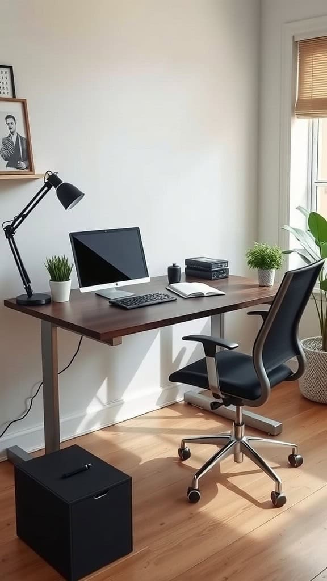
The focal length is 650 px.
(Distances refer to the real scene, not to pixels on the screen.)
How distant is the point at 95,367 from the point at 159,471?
71cm

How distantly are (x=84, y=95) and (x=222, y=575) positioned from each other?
2241mm

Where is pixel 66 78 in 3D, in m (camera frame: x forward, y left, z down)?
(3.10, 0.46, -1.02)

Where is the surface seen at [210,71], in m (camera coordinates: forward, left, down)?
(3.78, -0.28, -1.28)

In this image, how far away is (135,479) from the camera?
2.91 meters

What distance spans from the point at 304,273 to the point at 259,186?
1.77m

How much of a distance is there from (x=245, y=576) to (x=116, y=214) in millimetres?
1901

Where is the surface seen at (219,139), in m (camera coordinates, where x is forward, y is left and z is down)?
(3.90, -0.34, -0.91)

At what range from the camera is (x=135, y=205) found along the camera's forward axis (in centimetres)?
350

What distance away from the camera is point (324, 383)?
3730mm

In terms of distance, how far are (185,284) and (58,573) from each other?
148 cm

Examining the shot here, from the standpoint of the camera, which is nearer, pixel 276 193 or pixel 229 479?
pixel 229 479

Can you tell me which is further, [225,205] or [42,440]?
[225,205]

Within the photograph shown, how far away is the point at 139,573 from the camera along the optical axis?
2.25 metres

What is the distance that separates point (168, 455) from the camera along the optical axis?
3.13 meters

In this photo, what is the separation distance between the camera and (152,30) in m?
3.43

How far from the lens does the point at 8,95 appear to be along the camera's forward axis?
9.48 ft

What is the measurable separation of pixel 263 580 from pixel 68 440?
1.41 m

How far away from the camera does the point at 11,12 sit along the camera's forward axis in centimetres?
287

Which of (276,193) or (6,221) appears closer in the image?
(6,221)

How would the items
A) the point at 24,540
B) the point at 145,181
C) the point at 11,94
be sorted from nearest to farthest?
the point at 24,540, the point at 11,94, the point at 145,181

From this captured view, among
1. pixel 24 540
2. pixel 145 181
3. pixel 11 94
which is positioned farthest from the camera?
pixel 145 181

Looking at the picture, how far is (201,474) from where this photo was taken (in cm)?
273
